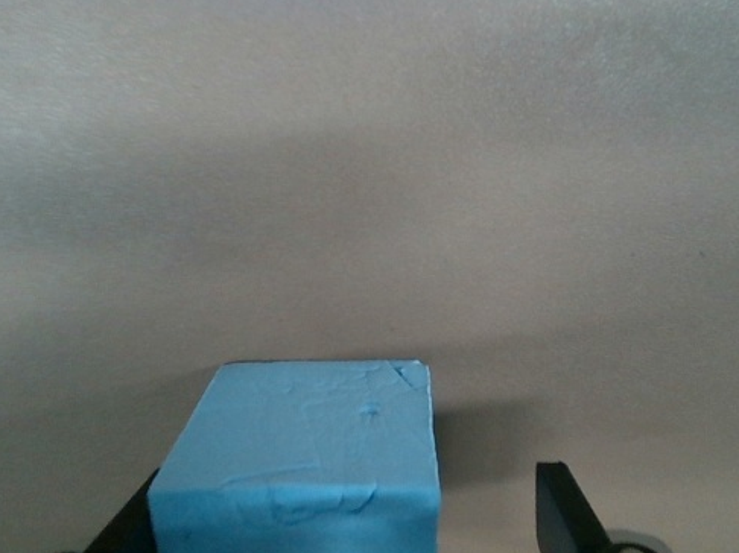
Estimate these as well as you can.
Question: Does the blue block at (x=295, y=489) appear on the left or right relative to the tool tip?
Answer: left

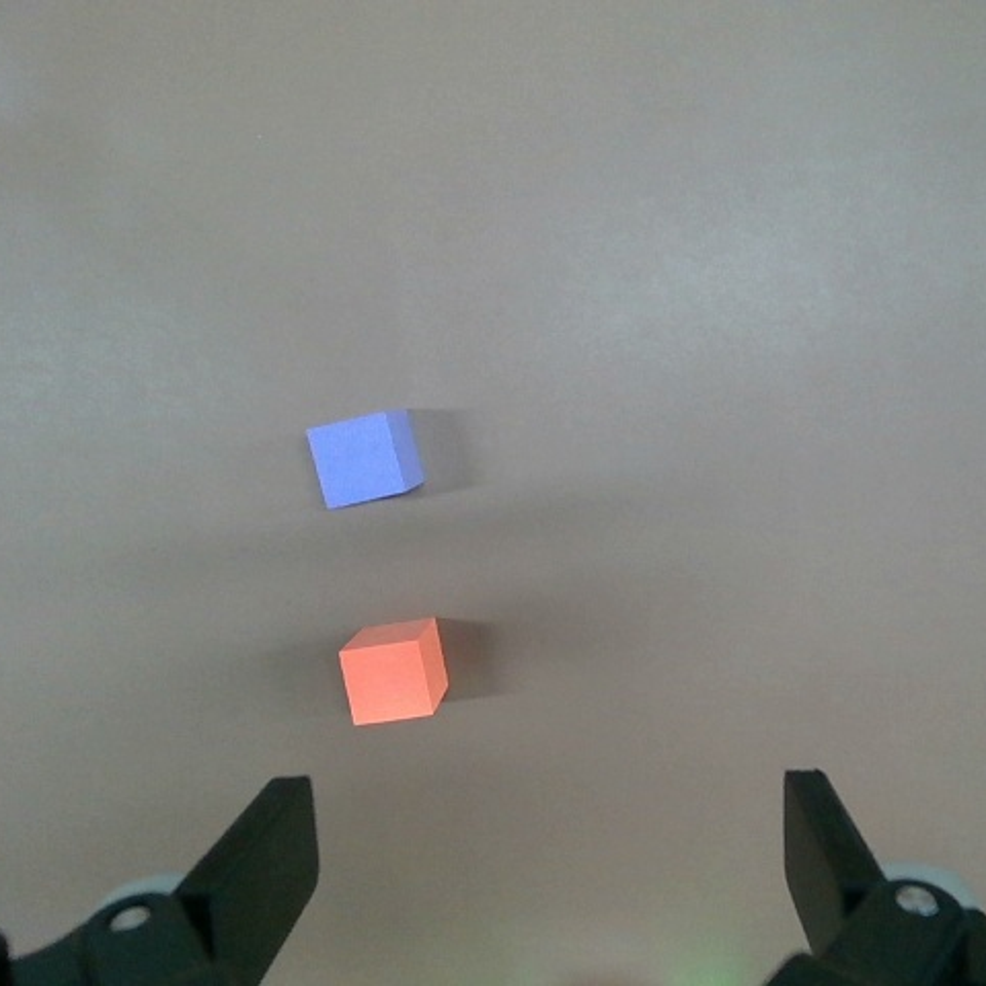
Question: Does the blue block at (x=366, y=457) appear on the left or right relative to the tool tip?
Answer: left

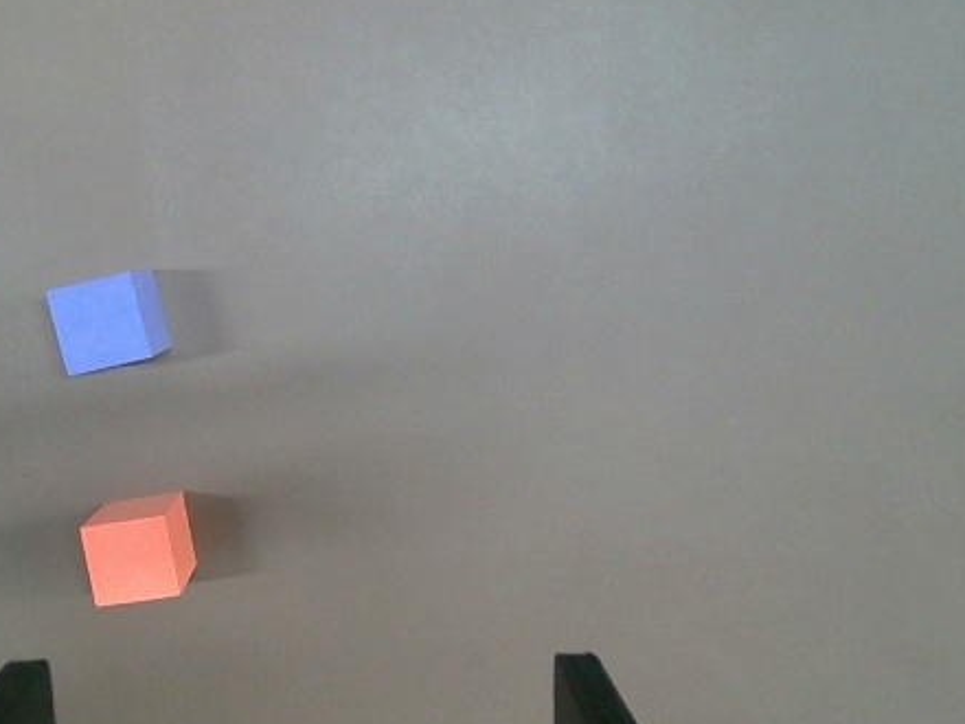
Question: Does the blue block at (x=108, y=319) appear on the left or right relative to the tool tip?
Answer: left

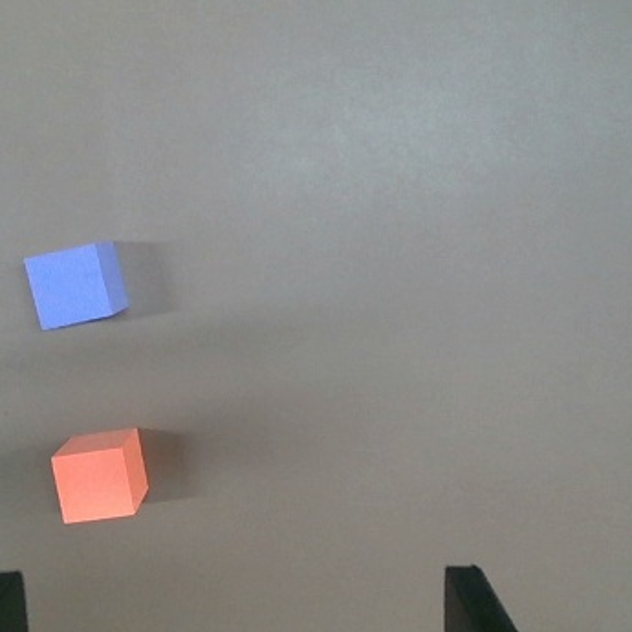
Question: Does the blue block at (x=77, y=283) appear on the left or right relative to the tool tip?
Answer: left

